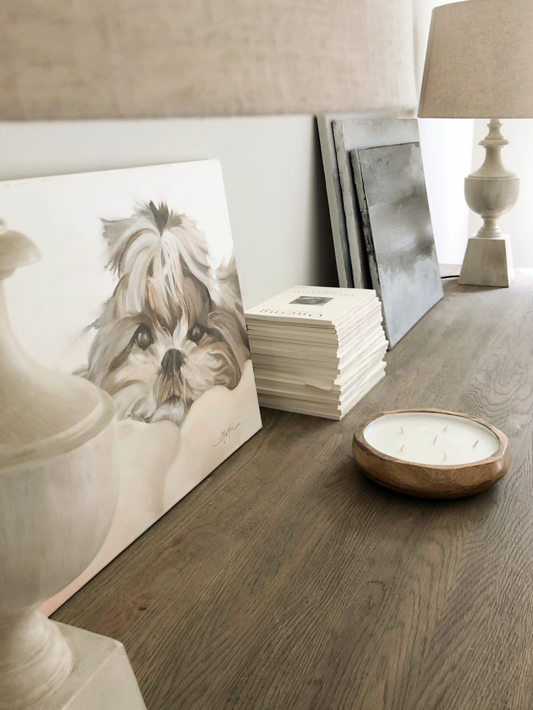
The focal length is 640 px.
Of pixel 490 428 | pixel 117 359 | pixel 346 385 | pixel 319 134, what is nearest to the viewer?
pixel 117 359

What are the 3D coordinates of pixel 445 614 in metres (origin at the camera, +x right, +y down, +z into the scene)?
(0.18, 0.26, 0.67)

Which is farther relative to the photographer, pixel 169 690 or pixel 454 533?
pixel 454 533

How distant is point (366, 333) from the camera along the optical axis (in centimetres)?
120

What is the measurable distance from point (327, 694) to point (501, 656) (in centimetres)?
17

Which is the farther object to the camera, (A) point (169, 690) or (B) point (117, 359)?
(B) point (117, 359)

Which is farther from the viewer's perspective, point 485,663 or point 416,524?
point 416,524

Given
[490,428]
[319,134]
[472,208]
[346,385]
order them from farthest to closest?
[472,208], [319,134], [346,385], [490,428]

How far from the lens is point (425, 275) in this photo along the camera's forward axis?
5.55ft

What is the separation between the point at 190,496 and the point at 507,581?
1.34ft

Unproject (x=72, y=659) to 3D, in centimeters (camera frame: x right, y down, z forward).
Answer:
(-15, 23, 49)

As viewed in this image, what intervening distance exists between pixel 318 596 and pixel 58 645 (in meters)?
0.31

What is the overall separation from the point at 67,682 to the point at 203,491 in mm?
438

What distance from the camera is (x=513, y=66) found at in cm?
138

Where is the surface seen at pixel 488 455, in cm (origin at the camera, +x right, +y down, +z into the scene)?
(30, 13, 87)

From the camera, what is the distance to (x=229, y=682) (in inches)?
23.7

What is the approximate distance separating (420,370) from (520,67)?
71 centimetres

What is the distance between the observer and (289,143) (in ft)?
4.22

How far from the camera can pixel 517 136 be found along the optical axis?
10.4 feet

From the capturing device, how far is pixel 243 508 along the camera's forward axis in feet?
2.81

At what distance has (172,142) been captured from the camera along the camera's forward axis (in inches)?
37.6

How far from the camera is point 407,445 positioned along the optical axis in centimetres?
92

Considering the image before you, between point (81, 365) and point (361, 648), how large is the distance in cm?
41
